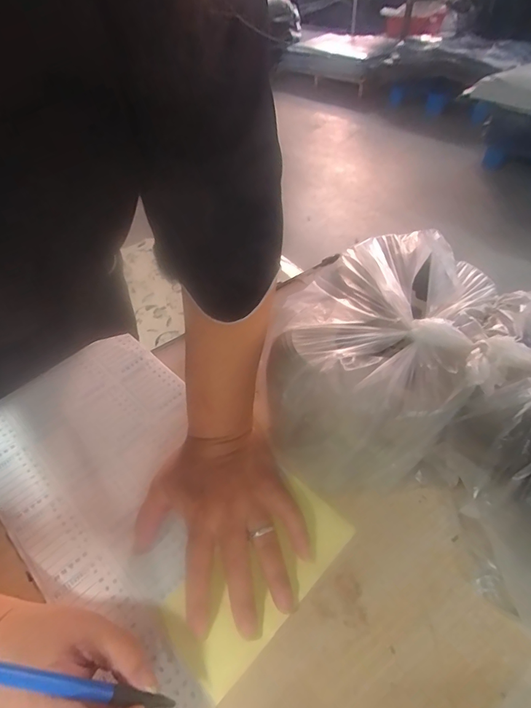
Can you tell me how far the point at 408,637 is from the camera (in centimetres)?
28.0

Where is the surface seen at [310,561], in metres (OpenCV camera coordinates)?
(0.035, 0.159, 0.313)

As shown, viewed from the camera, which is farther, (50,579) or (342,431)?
(50,579)

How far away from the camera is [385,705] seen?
25.7 cm

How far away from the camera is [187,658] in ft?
0.91

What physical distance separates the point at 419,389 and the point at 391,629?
168mm

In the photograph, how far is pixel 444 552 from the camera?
31.3 cm

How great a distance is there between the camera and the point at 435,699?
0.841ft

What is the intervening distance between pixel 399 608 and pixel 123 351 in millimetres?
368

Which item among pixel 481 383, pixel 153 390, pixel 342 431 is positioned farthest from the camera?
pixel 153 390

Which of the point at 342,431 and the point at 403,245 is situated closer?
the point at 342,431

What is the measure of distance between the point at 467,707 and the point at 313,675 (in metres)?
0.10

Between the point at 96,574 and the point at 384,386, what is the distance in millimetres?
263

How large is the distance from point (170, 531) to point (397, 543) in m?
0.18

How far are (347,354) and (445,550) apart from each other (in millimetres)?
173

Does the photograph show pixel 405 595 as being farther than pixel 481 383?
Yes

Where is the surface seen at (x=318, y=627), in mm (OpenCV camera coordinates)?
(37, 191, 286)

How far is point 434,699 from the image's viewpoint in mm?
257

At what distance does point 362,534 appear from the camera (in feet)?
1.07

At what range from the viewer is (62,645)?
9.45 inches

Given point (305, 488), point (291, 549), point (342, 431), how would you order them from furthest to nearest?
point (305, 488) > point (291, 549) > point (342, 431)

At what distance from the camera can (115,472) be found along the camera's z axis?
0.38 m

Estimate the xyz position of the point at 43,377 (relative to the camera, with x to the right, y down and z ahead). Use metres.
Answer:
(-0.245, 0.026, 0.451)
